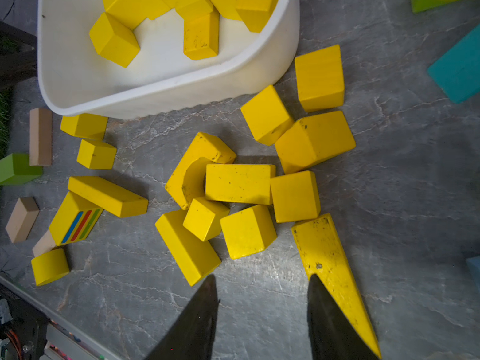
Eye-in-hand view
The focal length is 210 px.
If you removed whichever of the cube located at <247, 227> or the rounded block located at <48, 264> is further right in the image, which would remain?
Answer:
the rounded block
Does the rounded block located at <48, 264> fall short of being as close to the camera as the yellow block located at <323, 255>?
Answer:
yes
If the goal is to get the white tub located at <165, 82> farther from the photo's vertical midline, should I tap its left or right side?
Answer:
right
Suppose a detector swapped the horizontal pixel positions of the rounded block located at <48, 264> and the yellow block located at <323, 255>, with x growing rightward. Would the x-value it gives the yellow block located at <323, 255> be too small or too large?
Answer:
too small
